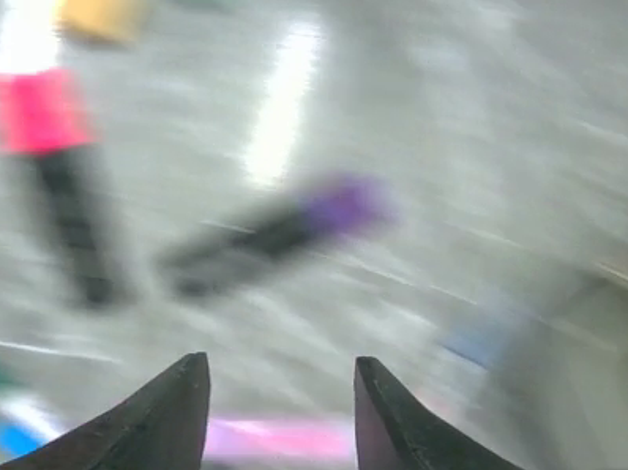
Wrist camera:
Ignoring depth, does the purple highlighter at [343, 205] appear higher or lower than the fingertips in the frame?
Higher.
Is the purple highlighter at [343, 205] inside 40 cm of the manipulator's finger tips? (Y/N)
Y.
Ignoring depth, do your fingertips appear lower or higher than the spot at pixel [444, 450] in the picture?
Higher.
